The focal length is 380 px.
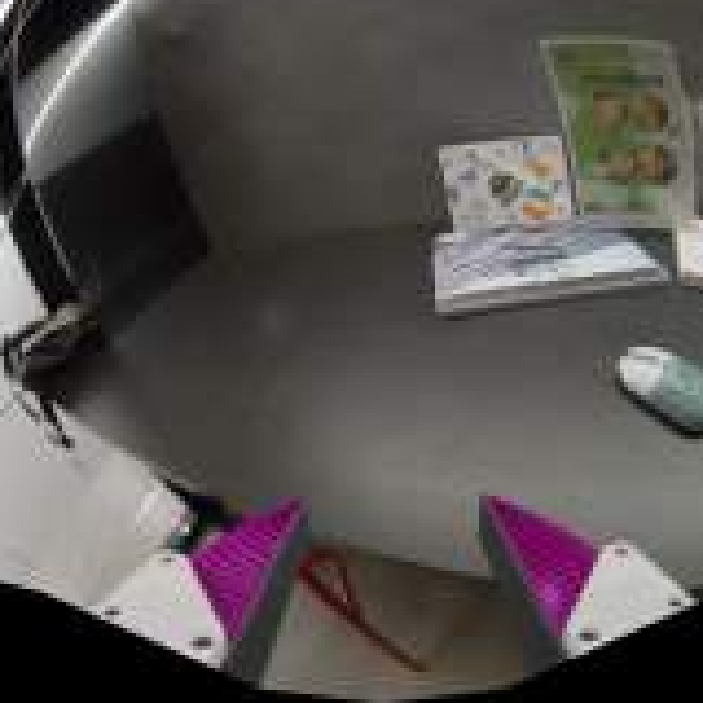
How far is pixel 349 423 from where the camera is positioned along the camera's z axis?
1.113ft

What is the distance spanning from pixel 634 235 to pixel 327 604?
34.74 inches

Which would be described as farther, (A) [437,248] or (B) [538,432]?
(A) [437,248]

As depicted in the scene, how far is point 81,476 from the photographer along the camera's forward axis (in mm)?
1443

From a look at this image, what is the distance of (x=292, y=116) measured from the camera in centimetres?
67.1

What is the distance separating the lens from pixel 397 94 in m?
0.568

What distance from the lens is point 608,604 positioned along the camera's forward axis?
2.40 inches

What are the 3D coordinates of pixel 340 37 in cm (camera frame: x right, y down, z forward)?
(-3.6, -58.1, 53.0)

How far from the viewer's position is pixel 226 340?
1.792ft

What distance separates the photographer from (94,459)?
151.5 cm

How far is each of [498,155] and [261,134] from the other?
0.498 meters

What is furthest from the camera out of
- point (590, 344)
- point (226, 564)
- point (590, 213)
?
point (590, 213)

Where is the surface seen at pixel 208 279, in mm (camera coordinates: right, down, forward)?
(-327, -164, 825)

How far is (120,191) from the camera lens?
0.742 metres

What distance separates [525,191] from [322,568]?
1350 mm

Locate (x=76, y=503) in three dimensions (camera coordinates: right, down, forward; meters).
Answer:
(-1.380, 0.733, 1.404)

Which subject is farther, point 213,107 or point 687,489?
point 213,107

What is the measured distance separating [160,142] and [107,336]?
518mm

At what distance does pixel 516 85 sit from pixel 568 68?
12.2 centimetres

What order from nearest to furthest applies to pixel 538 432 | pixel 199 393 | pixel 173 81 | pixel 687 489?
pixel 687 489
pixel 538 432
pixel 199 393
pixel 173 81

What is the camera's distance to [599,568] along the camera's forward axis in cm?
7.8

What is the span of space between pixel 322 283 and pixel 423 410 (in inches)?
13.31

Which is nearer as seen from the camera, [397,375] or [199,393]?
[397,375]
